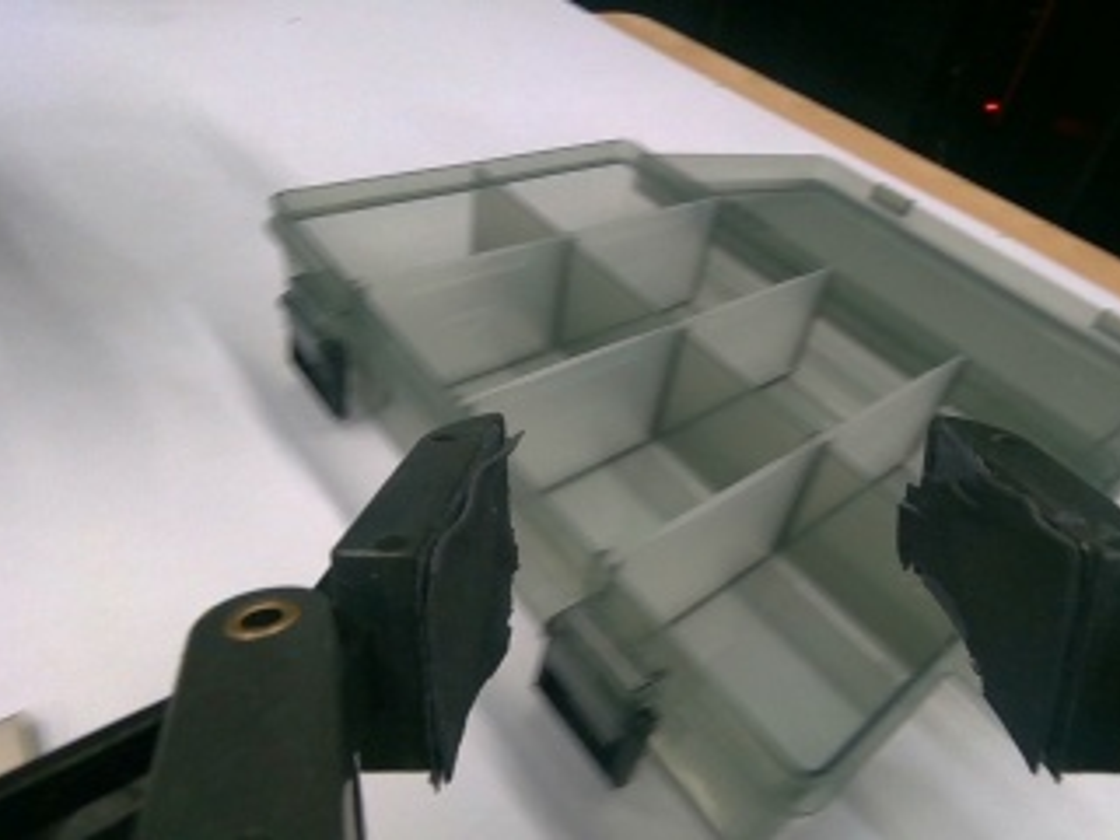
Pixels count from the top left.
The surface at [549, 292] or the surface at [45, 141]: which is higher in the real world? the surface at [549, 292]
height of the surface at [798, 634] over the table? 0 mm
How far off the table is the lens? 151 mm
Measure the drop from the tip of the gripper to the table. 74 mm
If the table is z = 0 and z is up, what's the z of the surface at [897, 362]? 29 mm
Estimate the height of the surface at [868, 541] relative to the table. 23 mm
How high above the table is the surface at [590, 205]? 22 mm
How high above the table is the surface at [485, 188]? 36 mm
